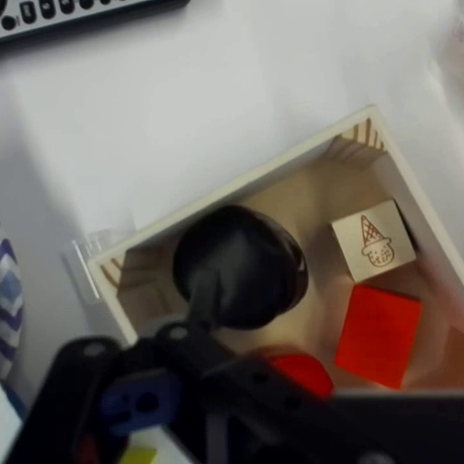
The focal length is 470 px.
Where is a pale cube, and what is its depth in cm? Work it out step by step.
Position in the image: (374, 240)
Endpoints: (341, 254), (406, 228)
Apparent size = √((406 − 341)² + (254 − 228)²) = 70 px
Physical size ≈ 3.1 cm
Distance from the camera = focal length × physical size / apparent size = 470 × 3.1 / 70 = 20.8 cm
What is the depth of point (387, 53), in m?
0.237
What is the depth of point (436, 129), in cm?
23.6
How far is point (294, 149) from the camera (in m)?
0.172
